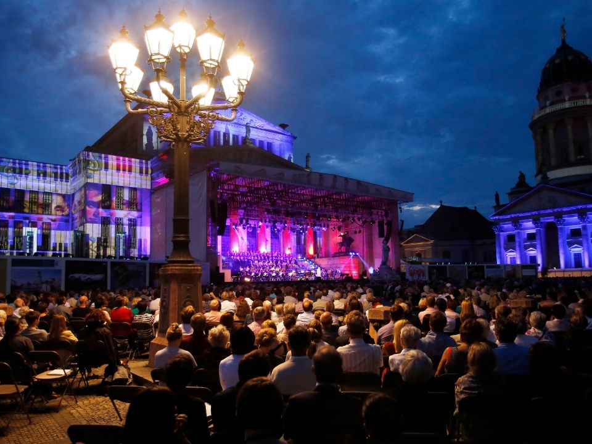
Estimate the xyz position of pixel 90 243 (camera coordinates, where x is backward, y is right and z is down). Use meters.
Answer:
(-31.99, -14.23, 1.48)

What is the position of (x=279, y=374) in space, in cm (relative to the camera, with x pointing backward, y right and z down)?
(-378, -14, 127)

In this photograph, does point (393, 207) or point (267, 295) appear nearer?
point (267, 295)

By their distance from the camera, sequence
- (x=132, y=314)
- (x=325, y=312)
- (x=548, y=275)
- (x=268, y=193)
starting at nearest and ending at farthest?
(x=325, y=312), (x=132, y=314), (x=268, y=193), (x=548, y=275)

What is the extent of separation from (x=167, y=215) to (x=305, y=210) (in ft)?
31.1

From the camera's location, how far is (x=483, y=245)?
6871 cm

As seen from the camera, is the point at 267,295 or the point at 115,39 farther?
the point at 267,295

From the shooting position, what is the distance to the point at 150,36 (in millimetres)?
7055

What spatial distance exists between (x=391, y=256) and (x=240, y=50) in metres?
29.2

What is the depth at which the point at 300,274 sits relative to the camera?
34.3m

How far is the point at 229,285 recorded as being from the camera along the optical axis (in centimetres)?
2300

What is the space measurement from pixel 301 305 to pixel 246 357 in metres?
7.29

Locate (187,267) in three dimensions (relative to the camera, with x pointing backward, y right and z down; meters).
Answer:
(-7.14, -1.69, 0.71)

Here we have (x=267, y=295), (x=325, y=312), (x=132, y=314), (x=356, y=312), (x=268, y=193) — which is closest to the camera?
(x=356, y=312)

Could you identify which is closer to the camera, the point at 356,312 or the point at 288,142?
the point at 356,312

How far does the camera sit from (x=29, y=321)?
22.1 feet

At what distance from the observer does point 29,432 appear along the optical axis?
5318 mm

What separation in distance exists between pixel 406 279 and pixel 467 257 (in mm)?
45023

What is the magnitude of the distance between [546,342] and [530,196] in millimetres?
58410

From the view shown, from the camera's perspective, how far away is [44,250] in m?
34.0

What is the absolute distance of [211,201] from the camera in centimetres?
2497

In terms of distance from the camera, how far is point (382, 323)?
858cm

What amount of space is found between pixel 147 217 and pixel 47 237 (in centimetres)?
833
